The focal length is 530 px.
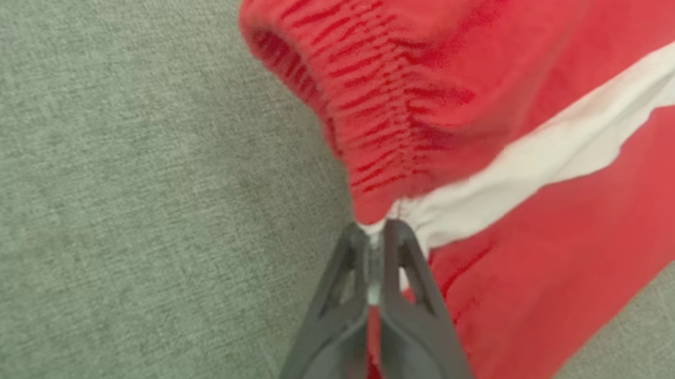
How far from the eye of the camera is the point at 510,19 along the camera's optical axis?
12.5 cm

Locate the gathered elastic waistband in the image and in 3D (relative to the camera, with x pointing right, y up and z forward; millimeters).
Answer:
(357,93), at (4, 20, 108)

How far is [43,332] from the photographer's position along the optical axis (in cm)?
11.7

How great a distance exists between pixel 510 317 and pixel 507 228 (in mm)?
27

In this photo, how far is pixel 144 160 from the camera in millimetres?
140

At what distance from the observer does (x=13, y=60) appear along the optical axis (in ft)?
0.464

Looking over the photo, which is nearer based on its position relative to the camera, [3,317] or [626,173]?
[3,317]

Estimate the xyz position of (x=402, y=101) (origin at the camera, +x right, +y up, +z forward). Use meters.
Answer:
(0.014, 0.019, 0.111)

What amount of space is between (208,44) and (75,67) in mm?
37

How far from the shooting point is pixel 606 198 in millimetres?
181

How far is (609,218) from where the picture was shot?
0.180 metres

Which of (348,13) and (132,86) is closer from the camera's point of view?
(348,13)

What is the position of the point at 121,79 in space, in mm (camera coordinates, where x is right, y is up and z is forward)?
(-59, 30, 148)

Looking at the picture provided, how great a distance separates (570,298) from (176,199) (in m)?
0.127

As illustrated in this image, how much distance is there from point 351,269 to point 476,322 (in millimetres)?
71

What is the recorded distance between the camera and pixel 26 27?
0.481ft

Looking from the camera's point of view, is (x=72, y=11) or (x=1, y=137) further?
(x=72, y=11)

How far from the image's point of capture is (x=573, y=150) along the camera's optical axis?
16.2 centimetres
